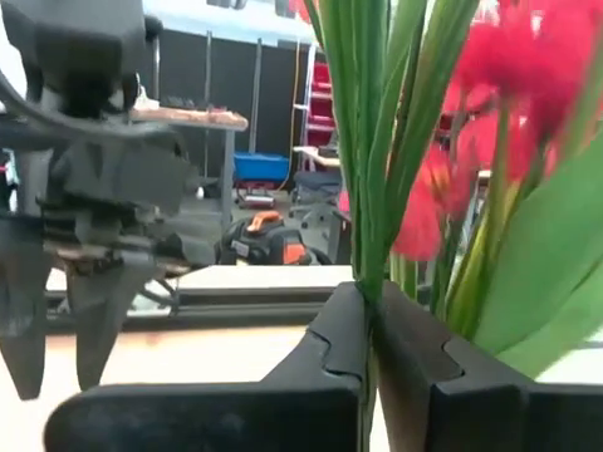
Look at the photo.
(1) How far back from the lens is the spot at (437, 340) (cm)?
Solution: 7.1
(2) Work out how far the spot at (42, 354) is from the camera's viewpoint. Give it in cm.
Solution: 21.5
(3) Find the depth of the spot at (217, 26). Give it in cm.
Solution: 406.2
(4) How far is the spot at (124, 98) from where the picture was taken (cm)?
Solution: 24.5
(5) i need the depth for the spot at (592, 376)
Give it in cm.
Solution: 44.6
